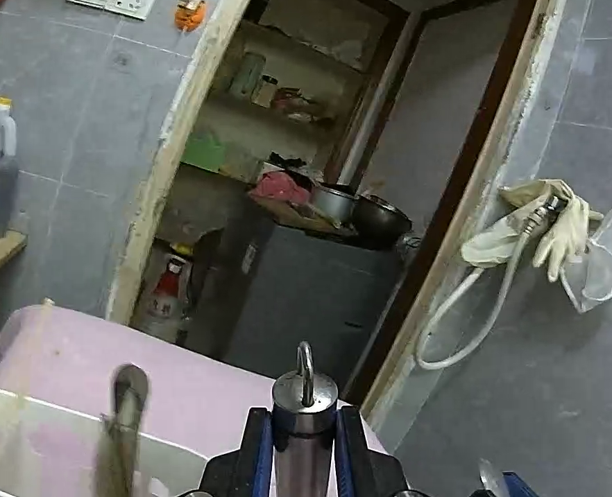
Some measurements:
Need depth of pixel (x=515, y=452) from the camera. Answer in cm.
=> 77.9
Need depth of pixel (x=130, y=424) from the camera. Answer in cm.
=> 20.2
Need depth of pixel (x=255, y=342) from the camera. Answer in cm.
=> 134.5
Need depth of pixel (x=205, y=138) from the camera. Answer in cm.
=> 192.1
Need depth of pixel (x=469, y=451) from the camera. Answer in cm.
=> 89.8
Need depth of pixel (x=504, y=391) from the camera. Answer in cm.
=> 87.6
